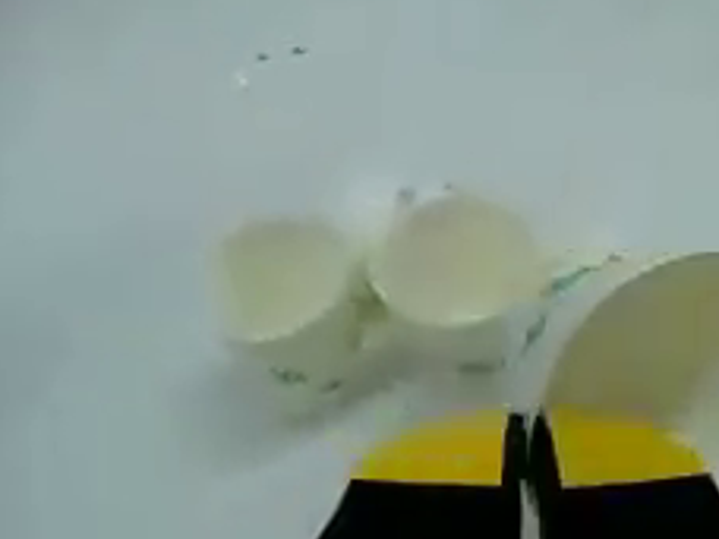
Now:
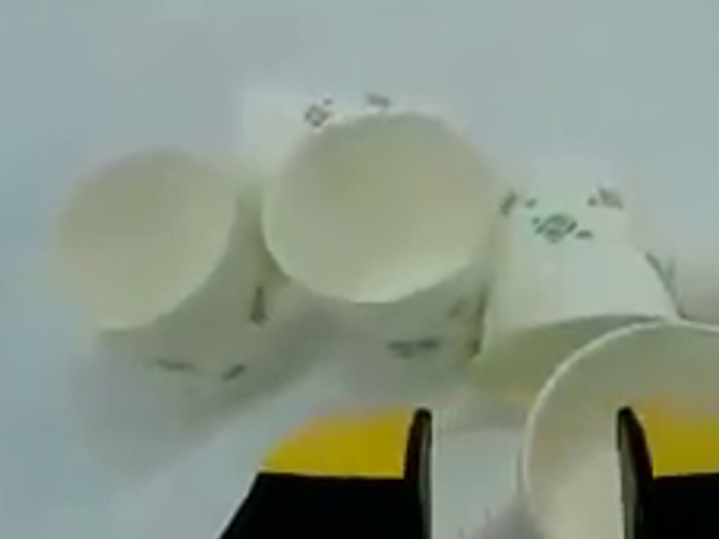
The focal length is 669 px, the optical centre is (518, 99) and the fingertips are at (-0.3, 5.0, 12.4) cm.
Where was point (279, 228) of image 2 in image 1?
[382, 276]
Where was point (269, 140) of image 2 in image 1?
[370, 213]
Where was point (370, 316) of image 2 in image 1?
[452, 338]
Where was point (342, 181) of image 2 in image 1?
[432, 246]
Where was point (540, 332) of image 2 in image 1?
[575, 358]
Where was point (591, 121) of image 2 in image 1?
[624, 208]
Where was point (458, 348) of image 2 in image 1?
[508, 371]
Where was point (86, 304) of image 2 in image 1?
[229, 323]
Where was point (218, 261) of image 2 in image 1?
[334, 299]
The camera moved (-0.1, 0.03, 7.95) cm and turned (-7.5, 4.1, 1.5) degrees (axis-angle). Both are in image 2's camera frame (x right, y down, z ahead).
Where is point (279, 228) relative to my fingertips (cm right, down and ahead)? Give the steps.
Same point in image 1: (382, 276)
Lens distortion: too large to triangulate
Estimated depth ≈ 19.1 cm
Right of the camera ≈ -7.2 cm
Down from the camera ≈ 3.9 cm
From the fingertips = (right, down, depth) - fingertips = (-7.2, 3.9, 19.1) - (-0.3, 5.0, 12.4) = (-6.9, -1.1, 6.7) cm
Is that point where the fingertips would close? no
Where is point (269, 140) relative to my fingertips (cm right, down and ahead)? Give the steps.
Same point in image 1: (370, 213)
Lens distortion: too large to triangulate
Estimated depth ≈ 23.9 cm
Right of the camera ≈ -9.3 cm
Down from the camera ≈ 1.5 cm
From the fingertips = (right, down, depth) - fingertips = (-9.3, 1.5, 23.9) - (-0.3, 5.0, 12.4) = (-9.0, -3.5, 11.5) cm
Is that point where the fingertips would close? no
